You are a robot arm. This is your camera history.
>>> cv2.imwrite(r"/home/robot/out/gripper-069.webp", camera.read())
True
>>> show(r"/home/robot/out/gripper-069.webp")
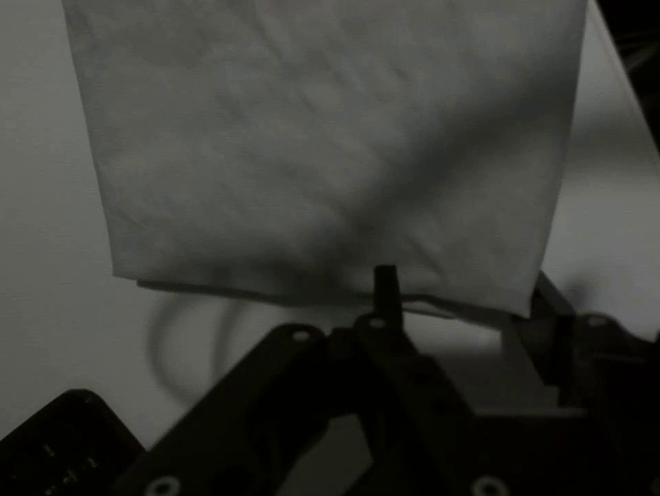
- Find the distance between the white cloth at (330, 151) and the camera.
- about 6.4in
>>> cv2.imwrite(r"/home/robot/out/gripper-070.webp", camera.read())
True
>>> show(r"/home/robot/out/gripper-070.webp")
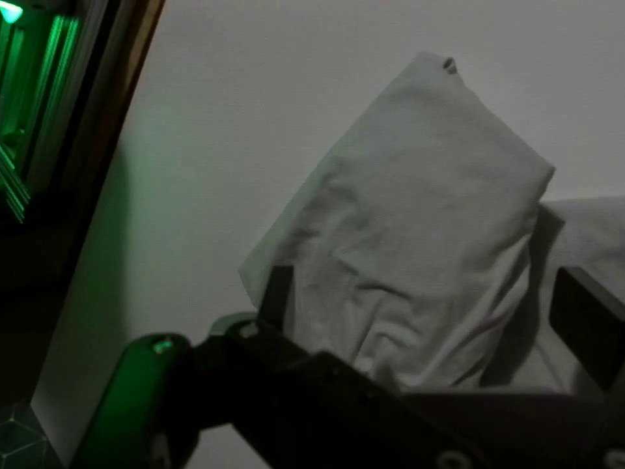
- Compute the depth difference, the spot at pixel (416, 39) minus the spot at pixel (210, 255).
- about -4.4in
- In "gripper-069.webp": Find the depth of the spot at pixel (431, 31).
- about 5.5in
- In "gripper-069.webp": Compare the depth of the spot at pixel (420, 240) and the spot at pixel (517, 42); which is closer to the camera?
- the spot at pixel (517, 42)
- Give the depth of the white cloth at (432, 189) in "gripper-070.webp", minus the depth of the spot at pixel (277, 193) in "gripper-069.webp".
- 1.5in
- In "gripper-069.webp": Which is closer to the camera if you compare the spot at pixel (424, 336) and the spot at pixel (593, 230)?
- the spot at pixel (593, 230)
